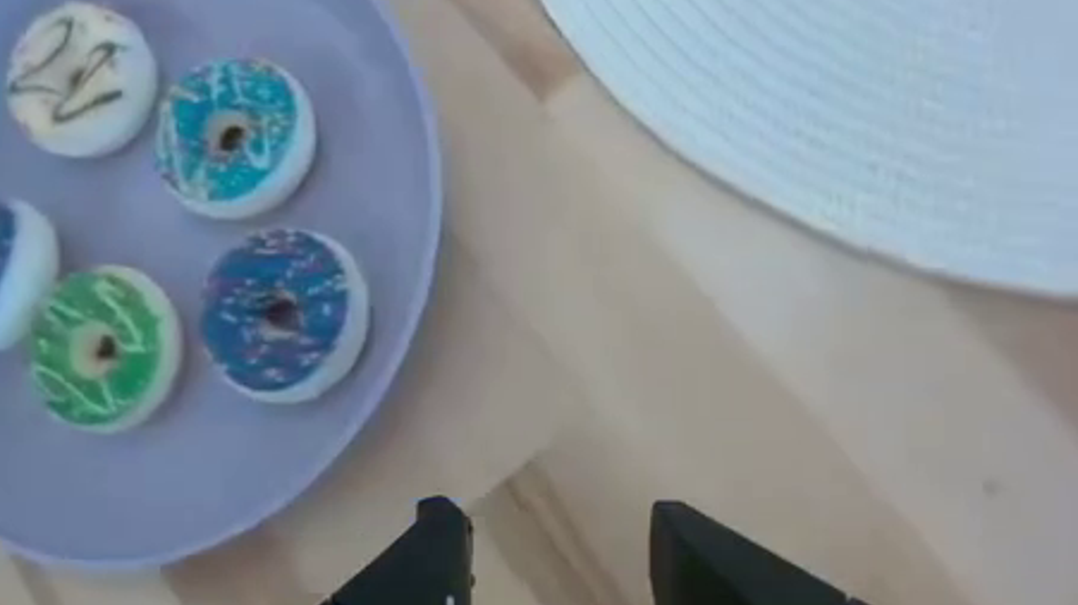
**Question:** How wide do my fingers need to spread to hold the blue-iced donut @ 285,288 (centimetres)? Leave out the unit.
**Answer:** 4.8

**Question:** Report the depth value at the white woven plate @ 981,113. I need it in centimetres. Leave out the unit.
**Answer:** 19.5

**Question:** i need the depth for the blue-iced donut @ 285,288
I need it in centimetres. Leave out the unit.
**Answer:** 21.5

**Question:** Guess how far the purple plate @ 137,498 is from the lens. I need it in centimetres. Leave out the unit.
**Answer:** 22.2

